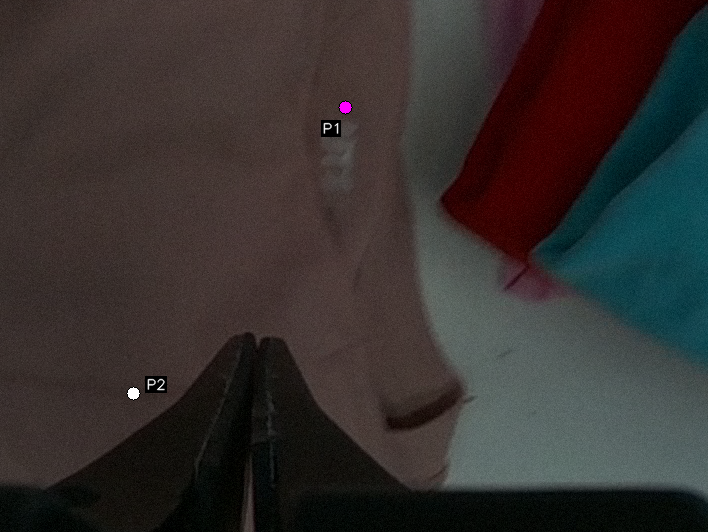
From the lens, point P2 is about 24.4 cm away.
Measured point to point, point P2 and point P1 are 11.1 cm apart.
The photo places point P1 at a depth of 23.7 cm.
